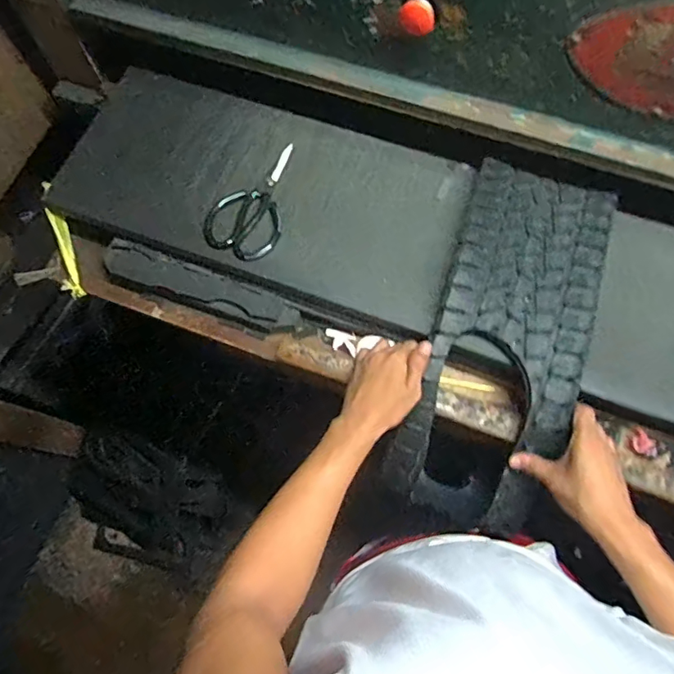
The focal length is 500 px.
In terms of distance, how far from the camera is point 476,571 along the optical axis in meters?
0.423

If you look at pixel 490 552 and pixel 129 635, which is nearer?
pixel 490 552

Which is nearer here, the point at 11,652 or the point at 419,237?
the point at 419,237

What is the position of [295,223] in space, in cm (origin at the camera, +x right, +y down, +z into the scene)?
(-5.8, -15.9, 70.1)

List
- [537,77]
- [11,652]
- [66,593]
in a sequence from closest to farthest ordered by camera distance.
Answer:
[537,77] < [11,652] < [66,593]

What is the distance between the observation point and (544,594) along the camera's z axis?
0.378m

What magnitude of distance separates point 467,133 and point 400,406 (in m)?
0.383

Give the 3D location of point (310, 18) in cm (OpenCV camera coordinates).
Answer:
(-3.3, -39.7, 62.6)

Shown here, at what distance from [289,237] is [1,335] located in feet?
3.046

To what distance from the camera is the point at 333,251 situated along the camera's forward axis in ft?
2.272

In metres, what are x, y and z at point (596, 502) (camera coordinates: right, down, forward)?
(0.272, 0.173, 0.524)

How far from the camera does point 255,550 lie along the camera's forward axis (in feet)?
1.537

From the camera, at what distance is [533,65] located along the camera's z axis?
57.5cm

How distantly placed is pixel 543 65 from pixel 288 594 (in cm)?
61.8

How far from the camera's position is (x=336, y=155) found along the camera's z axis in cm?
74.3

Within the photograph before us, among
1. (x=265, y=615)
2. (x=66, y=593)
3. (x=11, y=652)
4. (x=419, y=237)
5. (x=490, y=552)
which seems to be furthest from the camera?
(x=66, y=593)

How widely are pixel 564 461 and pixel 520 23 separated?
1.587 ft

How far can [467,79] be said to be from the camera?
61.7 centimetres

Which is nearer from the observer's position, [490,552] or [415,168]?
[490,552]

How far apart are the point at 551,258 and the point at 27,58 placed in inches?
38.06

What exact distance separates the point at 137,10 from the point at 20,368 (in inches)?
37.09

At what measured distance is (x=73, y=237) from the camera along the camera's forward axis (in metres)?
0.752

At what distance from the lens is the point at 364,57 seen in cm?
64.2
